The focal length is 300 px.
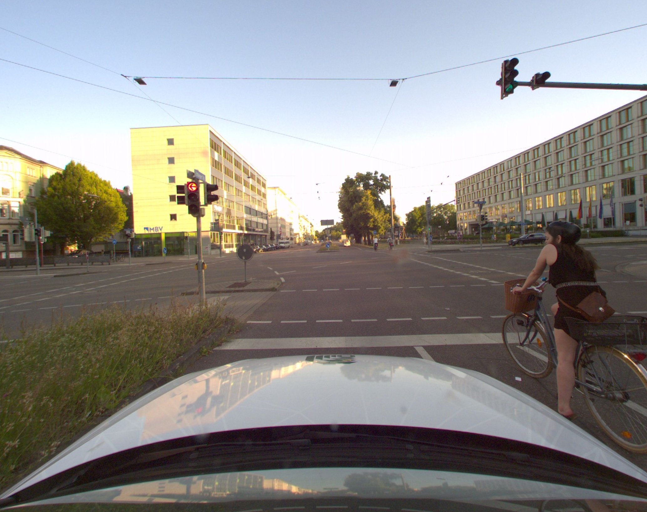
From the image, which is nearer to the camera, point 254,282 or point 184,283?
point 254,282

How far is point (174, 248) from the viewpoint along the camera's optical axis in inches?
1942

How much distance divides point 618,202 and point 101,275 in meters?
77.8

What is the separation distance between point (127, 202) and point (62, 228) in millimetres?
36560

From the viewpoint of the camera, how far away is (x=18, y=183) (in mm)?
46308

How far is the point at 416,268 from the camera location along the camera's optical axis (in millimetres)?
15520

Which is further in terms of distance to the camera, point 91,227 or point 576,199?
point 576,199

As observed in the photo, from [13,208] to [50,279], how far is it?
41646mm

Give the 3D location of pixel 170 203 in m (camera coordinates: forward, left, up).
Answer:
(53.34, 26.81, 9.09)

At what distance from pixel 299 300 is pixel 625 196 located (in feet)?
236

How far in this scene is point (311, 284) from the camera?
36.0ft

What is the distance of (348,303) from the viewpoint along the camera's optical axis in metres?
7.70

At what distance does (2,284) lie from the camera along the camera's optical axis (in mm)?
17172

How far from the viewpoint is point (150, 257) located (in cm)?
4809

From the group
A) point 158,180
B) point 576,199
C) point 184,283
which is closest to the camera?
point 184,283

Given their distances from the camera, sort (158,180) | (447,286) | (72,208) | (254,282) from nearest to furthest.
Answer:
(447,286) < (254,282) < (72,208) < (158,180)

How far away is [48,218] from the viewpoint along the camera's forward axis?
42777 mm

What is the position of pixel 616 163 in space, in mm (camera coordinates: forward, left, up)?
(54457, -53964, 16765)

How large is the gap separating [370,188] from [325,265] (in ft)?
170

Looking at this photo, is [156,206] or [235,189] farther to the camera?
[235,189]

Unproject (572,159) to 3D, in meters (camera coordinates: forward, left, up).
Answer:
(64.26, -54.03, 20.59)

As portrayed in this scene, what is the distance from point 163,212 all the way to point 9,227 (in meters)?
20.0

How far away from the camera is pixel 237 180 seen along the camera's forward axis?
69486 mm
